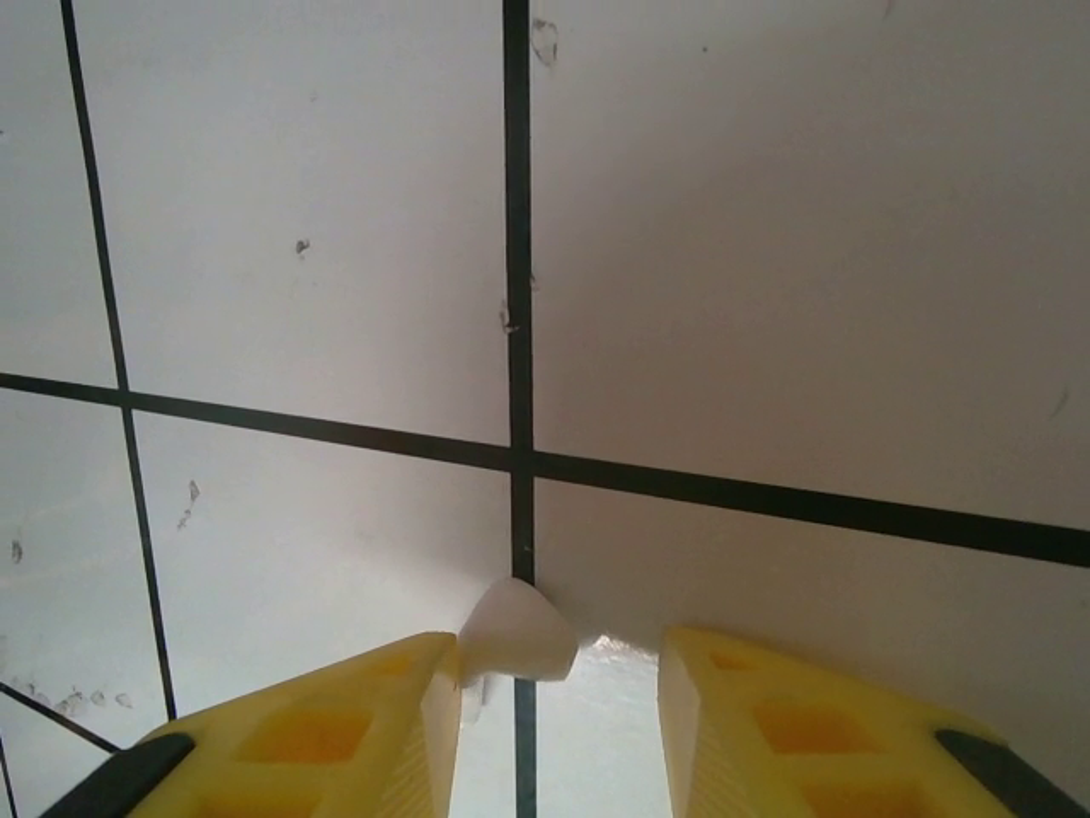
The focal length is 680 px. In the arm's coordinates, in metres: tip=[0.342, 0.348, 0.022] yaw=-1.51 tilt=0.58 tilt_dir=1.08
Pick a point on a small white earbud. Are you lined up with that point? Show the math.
Small white earbud: pixel (520, 633)
Spot straight below the gripper: (582, 642)
Offset right in the picture ≈ -0.009 m
Offset up in the picture ≈ 0.002 m
Picture right, in the arm's axes = (cos(yaw), sin(yaw)) = (cos(-1.51), sin(-1.51)) = (0.061, -0.998)
Picture up, in the arm's axes = (-sin(yaw), cos(yaw)) = (0.998, 0.061)
Move = offset right × picture right + offset up × picture up = -0.009 × (0.061, -0.998) + 0.002 × (0.998, 0.061) = (0.001, 0.009) m
Target = tip + move = (0.342, 0.348) + (0.001, 0.009) = (0.343, 0.357) m
Length of the move = √(0.001² + 0.009²) = 0.009 m
Lined up (within 0.02 m)? 0.009 < 0.02, so yes
